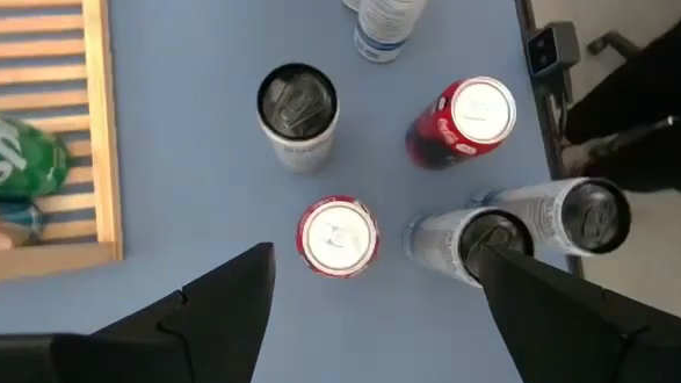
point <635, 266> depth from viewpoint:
1256 mm
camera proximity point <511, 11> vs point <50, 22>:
point <50, 22>
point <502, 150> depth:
423 mm
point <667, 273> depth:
1268 mm
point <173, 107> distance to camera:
393 mm
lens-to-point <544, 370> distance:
78 mm
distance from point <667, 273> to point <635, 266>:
125 mm
